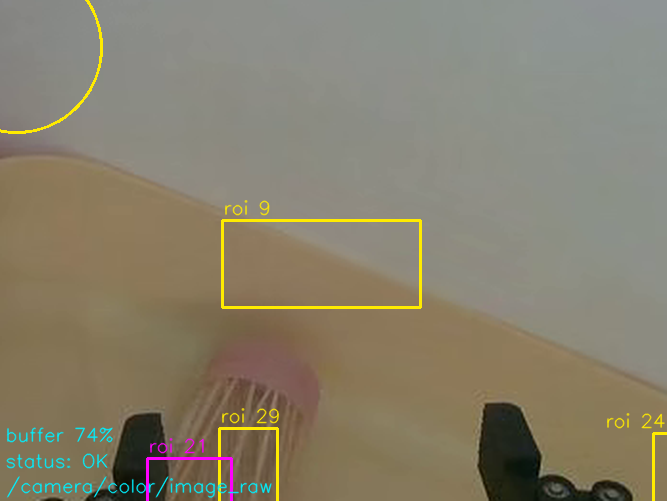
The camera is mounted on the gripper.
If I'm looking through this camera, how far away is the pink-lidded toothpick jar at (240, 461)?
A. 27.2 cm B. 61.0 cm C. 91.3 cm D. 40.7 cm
A
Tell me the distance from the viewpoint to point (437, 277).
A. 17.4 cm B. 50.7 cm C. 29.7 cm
C
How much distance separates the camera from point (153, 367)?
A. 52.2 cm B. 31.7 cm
B
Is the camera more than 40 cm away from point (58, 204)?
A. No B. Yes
A
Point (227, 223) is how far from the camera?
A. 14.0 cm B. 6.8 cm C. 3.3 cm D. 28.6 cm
D
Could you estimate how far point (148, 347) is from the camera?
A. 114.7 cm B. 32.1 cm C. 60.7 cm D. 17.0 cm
B
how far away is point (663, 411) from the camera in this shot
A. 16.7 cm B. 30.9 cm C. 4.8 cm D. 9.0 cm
B
